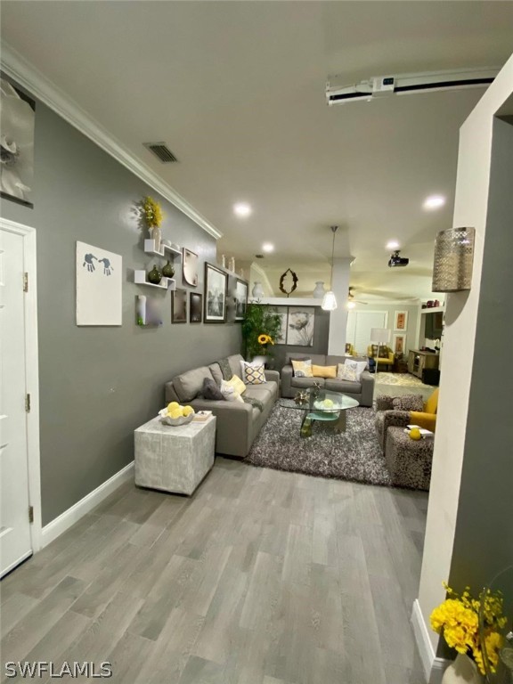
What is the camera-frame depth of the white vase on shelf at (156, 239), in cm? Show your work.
Edge pixels: (155, 226), (156, 252)
Actual span across the view ≈ 24.3 cm
Span in the image = sqrt((156 - 155)^2 + (252 - 226)^2) = 26 px
Focal length ≈ 280 px
Distance = focal length * actual span / span in the image = 280 * 24.3 / 26 = 261.7 cm
